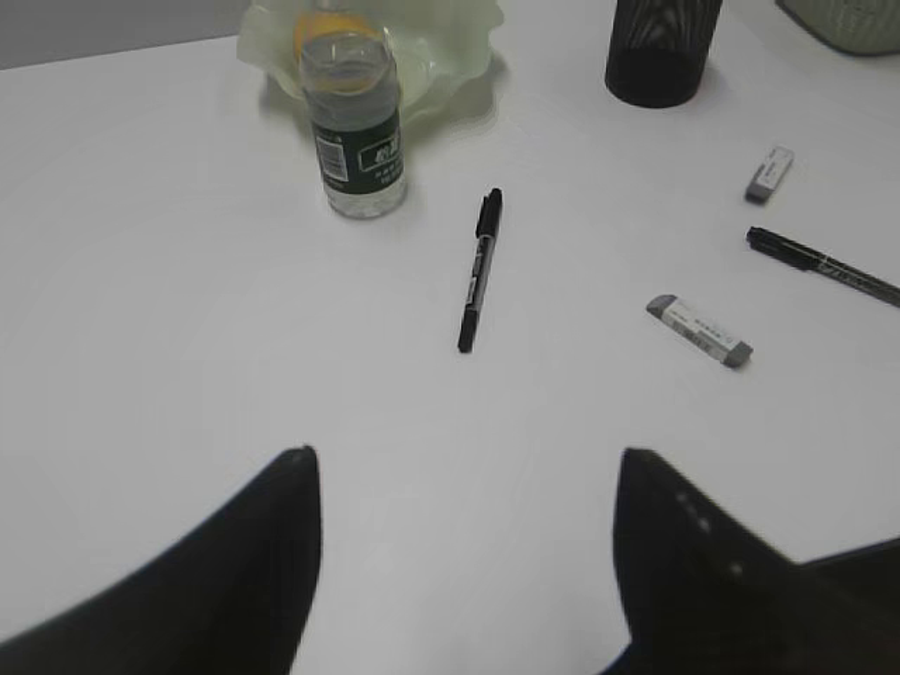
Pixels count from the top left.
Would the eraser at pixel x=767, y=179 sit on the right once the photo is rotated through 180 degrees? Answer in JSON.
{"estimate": "no"}
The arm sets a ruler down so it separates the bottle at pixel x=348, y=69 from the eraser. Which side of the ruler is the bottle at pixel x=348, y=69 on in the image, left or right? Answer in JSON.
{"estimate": "left"}
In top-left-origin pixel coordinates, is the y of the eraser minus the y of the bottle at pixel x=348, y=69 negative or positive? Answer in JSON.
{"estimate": "positive"}
